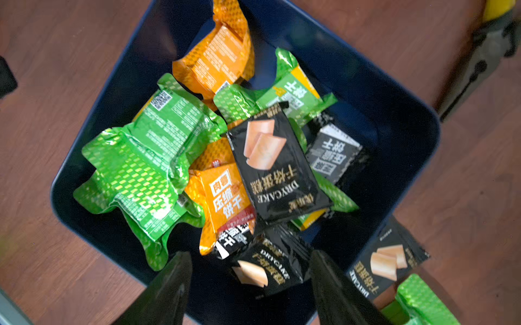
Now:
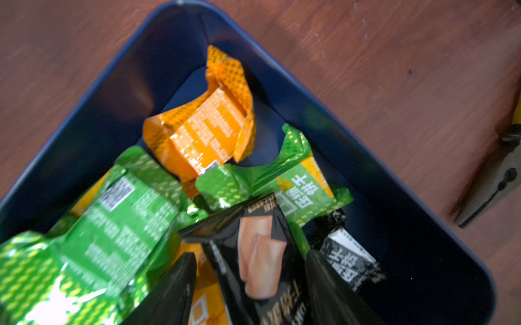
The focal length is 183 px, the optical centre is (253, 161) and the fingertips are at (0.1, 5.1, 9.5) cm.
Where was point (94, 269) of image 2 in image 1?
[153, 145]
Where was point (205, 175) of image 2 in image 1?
[220, 94]
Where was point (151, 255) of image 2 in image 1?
[188, 141]
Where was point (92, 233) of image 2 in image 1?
[149, 123]
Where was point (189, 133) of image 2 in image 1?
[205, 63]
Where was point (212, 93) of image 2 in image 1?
[219, 30]
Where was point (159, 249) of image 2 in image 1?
[193, 139]
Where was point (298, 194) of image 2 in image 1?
[291, 98]
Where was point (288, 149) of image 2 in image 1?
[281, 69]
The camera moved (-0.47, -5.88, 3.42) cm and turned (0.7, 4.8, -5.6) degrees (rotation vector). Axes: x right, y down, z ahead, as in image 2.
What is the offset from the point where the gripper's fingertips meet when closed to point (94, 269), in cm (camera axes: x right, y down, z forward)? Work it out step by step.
Match in image 1: (153, 145)
Lens distortion: small
With the camera's turn undone = (153, 145) rotated by (-0.7, -4.8, 5.6) degrees = (134, 136)
Parallax in y = 136 − 269 = -133 px
Pixels from centre = 136 − 161 = -25 px
Depth = (focal length × move down − pixels from centre × move ahead) / parallax = (183 × (-5.88) − (-25) × 3.42) / (-133) = (-1076.04 − (-85.5)) / (-133) = -990.54 / (-133) = 7.4 cm
Right of the camera ≈ -6.4 cm
Down from the camera ≈ 4.1 cm
From the fingertips = (right, down, depth) − fingertips = (-6.4, 4.1, 7.4) − (0.1, 5.1, 9.5) = (-6.5, -1.0, -2.1) cm
Is that point where the fingertips would close? no
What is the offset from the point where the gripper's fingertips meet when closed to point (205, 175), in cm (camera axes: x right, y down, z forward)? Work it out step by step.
Match in image 1: (220, 94)
Lens distortion: small
With the camera's turn undone = (220, 94) rotated by (-0.7, -4.8, 5.6) degrees = (211, 92)
Parallax in y = 92 − 175 = -83 px
Pixels from centre = 92 − 161 = -69 px
Depth = (focal length × move down − pixels from centre × move ahead) / parallax = (183 × (-5.88) − (-69) × 3.42) / (-83) = (-1076.04 − (-235.98)) / (-83) = -840.06 / (-83) = 10.1 cm
Right of the camera = (x − centre x) × depth / focal length = (205 − 253) × 10.1 / 183 = -2.6 cm
Down from the camera = (y − centre y) × depth / focal length = (175 − 161) × 10.1 / 183 = 0.8 cm
From the fingertips = (right, down, depth) − fingertips = (-2.6, 0.8, 10.1) − (0.1, 5.1, 9.5) = (-2.7, -4.3, 0.6) cm
Is that point where the fingertips would close? no
